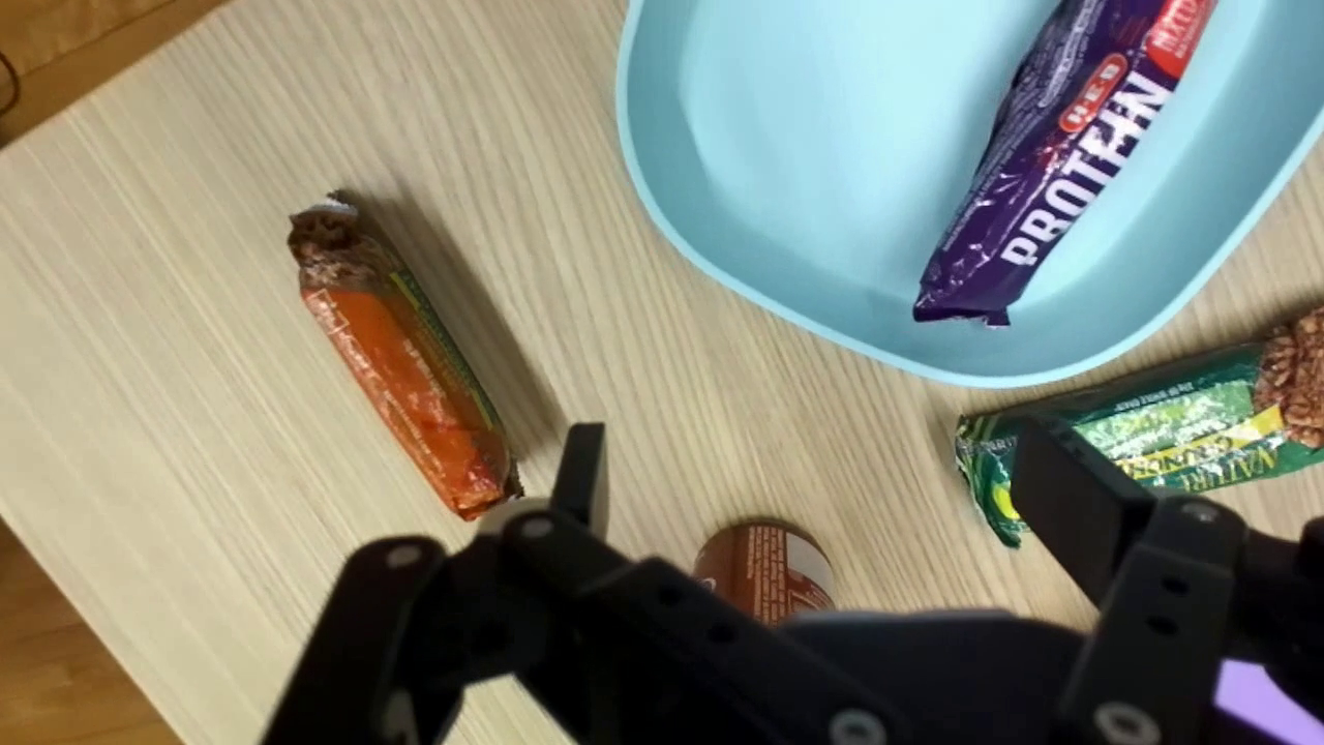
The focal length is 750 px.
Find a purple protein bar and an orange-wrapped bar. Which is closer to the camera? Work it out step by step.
Purple protein bar: pixel (1064, 177), depth ≈ 20.7 cm
Orange-wrapped bar: pixel (403, 384), depth ≈ 25.5 cm
Comparison: 20.7 < 25.5
Closer: purple protein bar
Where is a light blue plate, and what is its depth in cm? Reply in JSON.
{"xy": [807, 155], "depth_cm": 24.9}
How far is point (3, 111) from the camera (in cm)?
108.0
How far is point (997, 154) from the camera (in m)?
0.22
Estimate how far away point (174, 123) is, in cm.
27.6
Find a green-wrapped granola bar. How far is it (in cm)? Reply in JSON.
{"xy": [1169, 434], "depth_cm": 24.4}
